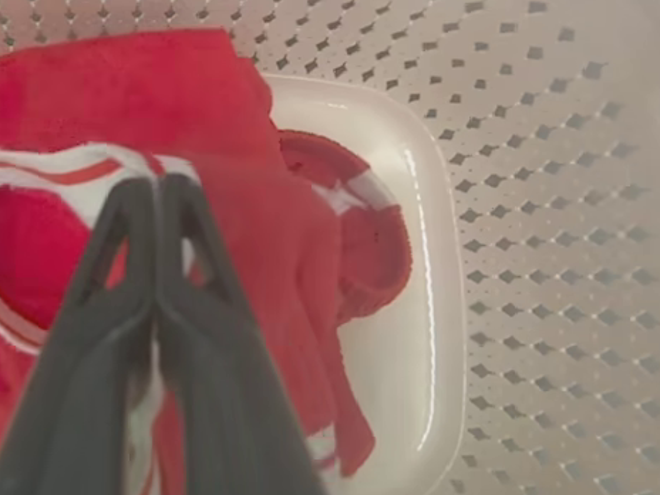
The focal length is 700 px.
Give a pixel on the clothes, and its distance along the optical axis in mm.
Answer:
(120, 104), 233 mm

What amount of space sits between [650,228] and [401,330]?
114 millimetres

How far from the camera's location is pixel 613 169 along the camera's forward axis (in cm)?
25.6

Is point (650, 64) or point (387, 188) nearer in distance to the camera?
point (650, 64)

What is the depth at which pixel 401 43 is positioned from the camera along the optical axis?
0.893ft

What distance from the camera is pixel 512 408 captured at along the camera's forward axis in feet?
0.993

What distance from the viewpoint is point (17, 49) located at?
0.809 ft

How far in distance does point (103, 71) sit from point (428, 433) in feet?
0.667

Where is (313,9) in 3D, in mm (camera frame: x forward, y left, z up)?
(251, 5, 86)

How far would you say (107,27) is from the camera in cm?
25.2

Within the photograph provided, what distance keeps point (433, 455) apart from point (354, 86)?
15.9 centimetres

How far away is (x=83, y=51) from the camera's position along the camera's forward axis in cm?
23.9

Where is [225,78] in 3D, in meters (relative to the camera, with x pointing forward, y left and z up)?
(0.249, 0.037, 0.061)

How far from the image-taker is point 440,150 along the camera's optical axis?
0.320 metres

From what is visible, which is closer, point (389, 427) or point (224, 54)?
point (224, 54)

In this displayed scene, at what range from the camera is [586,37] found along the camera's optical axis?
23.9 cm

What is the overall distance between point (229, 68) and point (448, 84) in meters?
0.091
